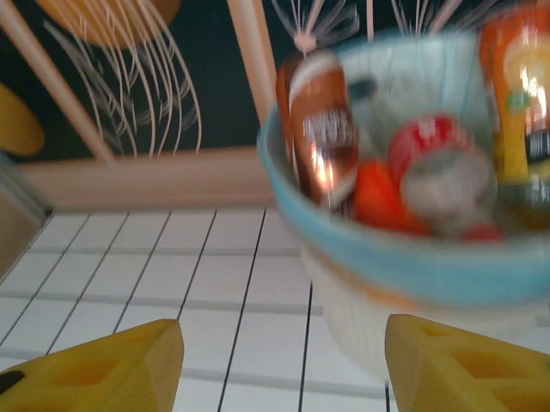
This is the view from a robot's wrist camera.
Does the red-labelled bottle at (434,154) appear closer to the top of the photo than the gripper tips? yes
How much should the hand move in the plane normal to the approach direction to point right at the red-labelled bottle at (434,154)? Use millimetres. right 107, up 3
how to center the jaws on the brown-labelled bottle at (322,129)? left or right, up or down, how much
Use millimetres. right 33, up 14
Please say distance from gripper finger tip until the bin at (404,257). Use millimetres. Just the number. 112
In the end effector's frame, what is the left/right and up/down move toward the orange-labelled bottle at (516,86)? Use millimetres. right 175, up 43
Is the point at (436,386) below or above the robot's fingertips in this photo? below
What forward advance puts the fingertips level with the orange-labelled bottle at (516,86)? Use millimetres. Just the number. 196
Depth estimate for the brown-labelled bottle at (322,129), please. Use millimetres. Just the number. 250
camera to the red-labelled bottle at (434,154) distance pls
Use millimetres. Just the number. 231
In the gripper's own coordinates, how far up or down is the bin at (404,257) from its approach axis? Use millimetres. down 32
